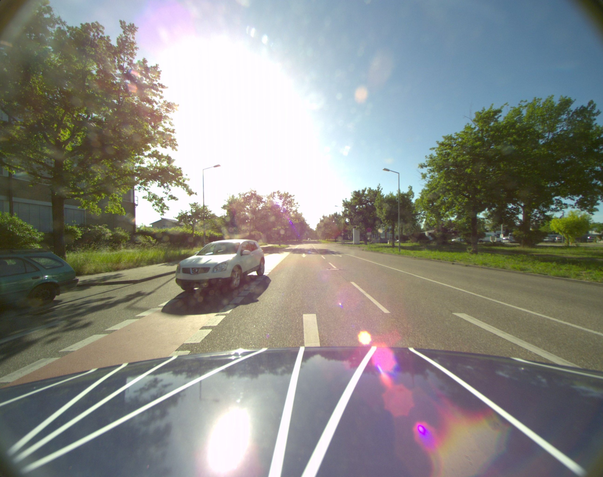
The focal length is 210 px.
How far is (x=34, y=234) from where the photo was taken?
11.0 metres

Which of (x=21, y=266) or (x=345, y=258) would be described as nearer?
(x=21, y=266)

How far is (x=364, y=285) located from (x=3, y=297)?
9.23 metres

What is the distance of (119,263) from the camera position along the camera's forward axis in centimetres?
1178

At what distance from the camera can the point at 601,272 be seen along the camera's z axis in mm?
8084

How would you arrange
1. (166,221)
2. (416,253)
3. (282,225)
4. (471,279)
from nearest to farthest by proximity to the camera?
(471,279) < (416,253) < (282,225) < (166,221)

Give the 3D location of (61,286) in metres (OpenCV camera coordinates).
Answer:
(-6.75, 1.27, 5.94)

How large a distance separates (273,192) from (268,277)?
32648mm

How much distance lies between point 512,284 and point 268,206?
36.9 meters

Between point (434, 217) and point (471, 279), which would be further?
point (434, 217)

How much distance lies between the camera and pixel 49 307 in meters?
5.67

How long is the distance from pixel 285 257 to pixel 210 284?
43.0 feet

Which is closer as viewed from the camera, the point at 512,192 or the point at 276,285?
the point at 276,285

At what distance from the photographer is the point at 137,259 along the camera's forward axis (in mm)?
13516

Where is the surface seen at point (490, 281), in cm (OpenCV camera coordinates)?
(736, 161, 831)

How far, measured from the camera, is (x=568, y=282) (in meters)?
7.99

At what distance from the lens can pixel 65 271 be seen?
6063 mm

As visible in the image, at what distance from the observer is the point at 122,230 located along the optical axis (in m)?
23.5

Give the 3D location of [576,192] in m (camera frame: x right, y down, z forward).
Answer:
(20.66, -3.63, 15.99)

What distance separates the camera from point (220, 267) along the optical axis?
6165 mm

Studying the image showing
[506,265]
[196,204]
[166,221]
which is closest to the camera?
[506,265]

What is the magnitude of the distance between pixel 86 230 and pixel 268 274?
56.8 feet

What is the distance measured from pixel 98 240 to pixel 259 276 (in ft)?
59.8
